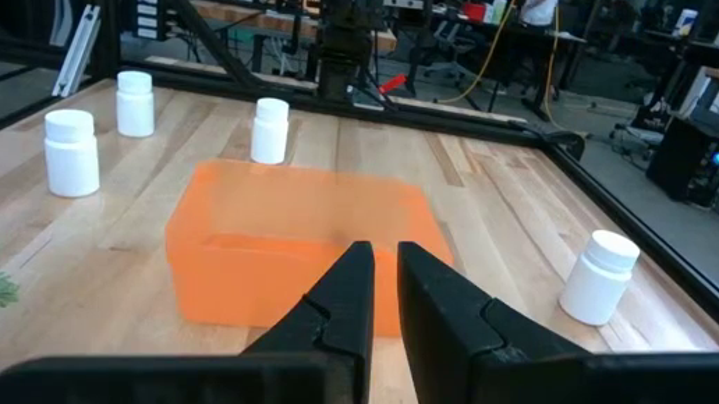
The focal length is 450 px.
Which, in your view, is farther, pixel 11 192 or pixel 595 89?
pixel 595 89

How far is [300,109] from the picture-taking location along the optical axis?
2.418 ft

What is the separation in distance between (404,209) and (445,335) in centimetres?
33.2

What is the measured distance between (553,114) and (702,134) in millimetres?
1486

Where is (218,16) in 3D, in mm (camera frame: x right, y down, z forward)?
(-492, -647, 1545)

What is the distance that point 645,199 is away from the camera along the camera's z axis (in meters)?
3.086

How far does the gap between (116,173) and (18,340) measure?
22.5 cm

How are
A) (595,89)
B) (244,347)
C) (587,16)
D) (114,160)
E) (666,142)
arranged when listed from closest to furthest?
(244,347), (114,160), (666,142), (587,16), (595,89)

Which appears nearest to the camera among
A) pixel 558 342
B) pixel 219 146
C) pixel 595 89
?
pixel 558 342

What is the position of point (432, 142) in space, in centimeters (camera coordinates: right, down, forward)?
(11.4, -9.3, 71.4)

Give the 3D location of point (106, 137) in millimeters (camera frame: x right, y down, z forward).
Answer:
(-296, -76, 519)

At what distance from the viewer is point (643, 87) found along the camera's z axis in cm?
402.4

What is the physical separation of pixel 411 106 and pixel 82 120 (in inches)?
21.37

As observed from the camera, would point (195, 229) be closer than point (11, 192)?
Yes

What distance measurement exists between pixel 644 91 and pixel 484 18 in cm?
194.8

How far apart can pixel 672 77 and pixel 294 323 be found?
424.2cm

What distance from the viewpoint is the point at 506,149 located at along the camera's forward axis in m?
0.745

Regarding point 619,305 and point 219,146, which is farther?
point 219,146

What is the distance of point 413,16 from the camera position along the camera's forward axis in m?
0.551

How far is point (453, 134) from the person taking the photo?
2.519 ft

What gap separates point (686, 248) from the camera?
2.559m

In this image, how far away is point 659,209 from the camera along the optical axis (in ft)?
9.777

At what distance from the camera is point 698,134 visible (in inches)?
115.55
